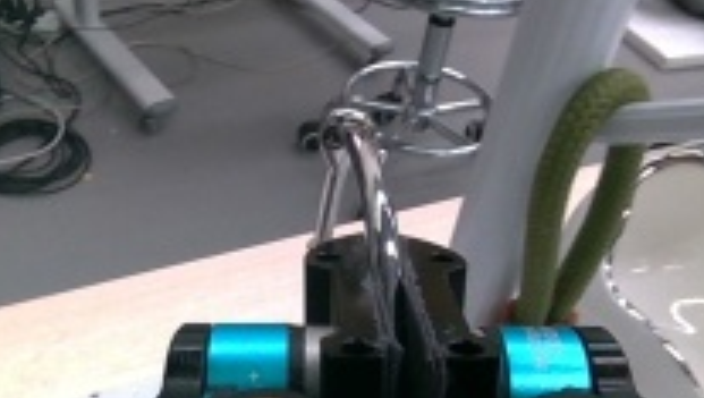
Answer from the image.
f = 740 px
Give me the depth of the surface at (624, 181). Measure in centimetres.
Looks like 16.4 cm.
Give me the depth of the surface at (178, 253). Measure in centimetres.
Looks like 129.4 cm.
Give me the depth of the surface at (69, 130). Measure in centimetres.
Looks like 148.4 cm.
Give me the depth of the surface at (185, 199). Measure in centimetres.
Looks like 140.4 cm.
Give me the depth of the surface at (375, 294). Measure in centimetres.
Looks like 10.1 cm.
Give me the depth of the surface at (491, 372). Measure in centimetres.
Looks like 8.0 cm.
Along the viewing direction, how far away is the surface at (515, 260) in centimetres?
Depth: 17.2 cm.
